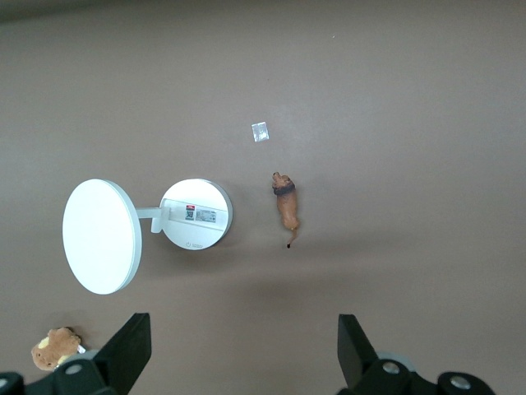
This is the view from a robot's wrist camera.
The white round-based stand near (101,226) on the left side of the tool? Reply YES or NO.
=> YES
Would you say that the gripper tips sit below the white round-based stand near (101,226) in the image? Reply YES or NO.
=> YES.
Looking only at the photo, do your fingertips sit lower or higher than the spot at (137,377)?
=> In the photo, the fingertips appear higher than the spot at (137,377).
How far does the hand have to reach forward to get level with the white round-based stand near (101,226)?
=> 15.6 centimetres along the approach axis.
